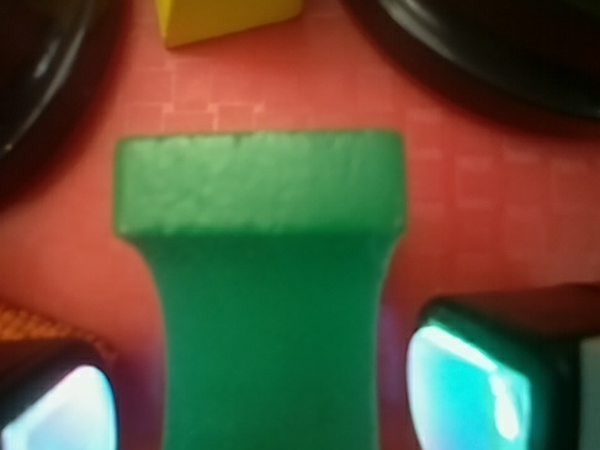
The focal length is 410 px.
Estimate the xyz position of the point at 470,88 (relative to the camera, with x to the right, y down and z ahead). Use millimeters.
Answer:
(28, -22, 66)

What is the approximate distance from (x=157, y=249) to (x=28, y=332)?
0.122ft

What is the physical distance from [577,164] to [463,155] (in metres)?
0.021

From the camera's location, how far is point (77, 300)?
0.070m

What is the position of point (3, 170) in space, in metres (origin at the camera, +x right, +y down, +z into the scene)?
(-0.050, -0.009, 0.063)

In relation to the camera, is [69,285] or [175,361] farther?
[69,285]

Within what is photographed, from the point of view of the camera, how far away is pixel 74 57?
2.46 inches

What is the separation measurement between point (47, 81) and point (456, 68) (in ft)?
0.214

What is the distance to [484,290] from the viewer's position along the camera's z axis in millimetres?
71

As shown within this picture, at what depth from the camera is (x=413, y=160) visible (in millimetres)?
72

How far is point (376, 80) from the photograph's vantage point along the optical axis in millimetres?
73

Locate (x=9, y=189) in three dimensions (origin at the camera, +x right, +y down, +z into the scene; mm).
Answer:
(-53, -7, 69)

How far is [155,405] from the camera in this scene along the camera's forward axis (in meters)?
0.069

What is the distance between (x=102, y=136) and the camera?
0.237 feet

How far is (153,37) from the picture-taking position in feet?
0.242

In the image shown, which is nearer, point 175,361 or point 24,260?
point 175,361

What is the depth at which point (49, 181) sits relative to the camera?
0.072 m

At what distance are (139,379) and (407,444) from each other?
0.047 metres

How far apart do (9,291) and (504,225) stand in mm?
90

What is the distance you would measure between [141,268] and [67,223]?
1.7 centimetres

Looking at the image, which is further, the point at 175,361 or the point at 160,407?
the point at 160,407
